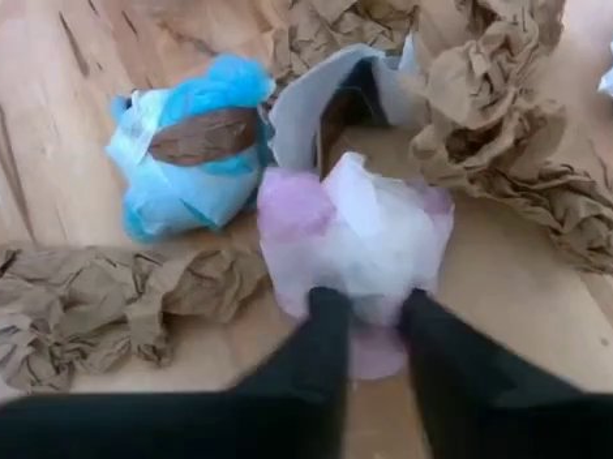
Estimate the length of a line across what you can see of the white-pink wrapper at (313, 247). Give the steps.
Real size ≈ 4.3 cm
Endpoints: (258, 225), (413, 289)
Apparent size = √((413 - 258)² + (289 - 225)²) = 168 px
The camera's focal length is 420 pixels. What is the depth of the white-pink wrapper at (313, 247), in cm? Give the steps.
Distance = focal length · real size / apparent size = 420 · 4.3 / 168 = 10.8 cm
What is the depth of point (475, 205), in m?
0.13
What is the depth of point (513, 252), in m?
0.12
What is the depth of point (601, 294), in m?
0.12
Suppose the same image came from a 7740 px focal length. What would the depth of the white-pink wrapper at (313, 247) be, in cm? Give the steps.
Distance = focal length · real size / apparent size = 7740 · 4.3 / 168 = 198.1 cm
